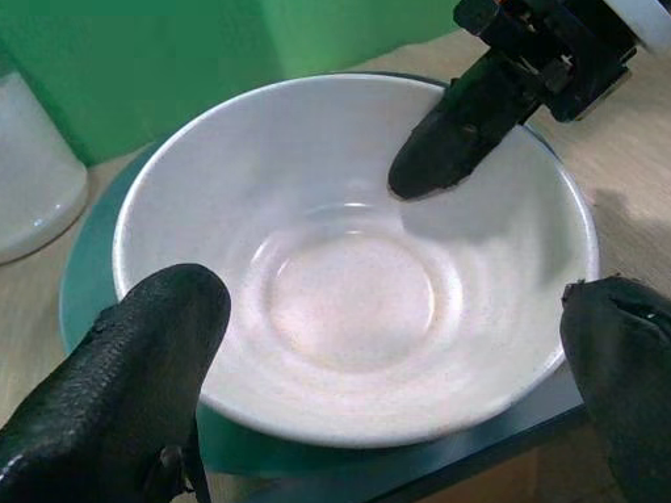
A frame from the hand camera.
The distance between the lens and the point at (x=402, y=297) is 23.0 centimeters.
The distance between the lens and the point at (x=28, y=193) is 33.2 centimeters.
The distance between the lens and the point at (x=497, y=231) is 22.0 centimeters.
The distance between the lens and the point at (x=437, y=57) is 39.5 centimeters.
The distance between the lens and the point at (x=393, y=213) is 25.2 centimeters.
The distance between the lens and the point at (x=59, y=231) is 34.9 centimeters.
